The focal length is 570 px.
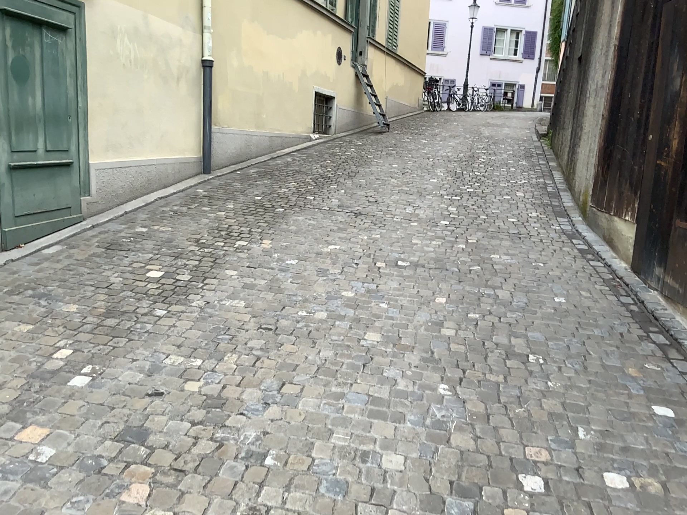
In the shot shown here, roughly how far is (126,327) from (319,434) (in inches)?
57.1

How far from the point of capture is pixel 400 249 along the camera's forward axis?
16.4 feet

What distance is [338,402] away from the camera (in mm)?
2695

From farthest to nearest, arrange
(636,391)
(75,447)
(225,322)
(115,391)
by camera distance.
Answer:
(225,322) > (636,391) > (115,391) > (75,447)

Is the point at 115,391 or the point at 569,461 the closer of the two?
the point at 569,461

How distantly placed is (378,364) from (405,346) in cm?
29

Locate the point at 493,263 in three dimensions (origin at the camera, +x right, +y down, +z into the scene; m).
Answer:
(1.31, 0.04, 4.80)

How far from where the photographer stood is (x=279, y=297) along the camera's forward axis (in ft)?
12.6

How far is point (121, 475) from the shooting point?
2131 mm

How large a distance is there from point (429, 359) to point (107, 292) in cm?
212

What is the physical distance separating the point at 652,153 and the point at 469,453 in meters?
3.17

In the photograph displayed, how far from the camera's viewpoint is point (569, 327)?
3.69 m

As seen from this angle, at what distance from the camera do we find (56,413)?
247 centimetres

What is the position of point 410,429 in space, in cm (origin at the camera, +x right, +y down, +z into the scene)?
(32, 76, 254)

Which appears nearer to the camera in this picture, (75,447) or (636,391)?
(75,447)

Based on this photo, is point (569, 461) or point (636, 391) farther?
point (636, 391)

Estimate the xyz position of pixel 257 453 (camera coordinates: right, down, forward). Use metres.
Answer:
(-0.32, 0.79, 2.31)

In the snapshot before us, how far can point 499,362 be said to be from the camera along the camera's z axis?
3.18 m

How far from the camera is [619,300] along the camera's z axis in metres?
4.23

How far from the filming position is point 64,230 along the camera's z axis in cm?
495

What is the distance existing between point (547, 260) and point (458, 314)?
1617mm

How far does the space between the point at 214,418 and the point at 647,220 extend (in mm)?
3610

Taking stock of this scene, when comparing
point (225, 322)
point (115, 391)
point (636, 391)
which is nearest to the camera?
point (115, 391)
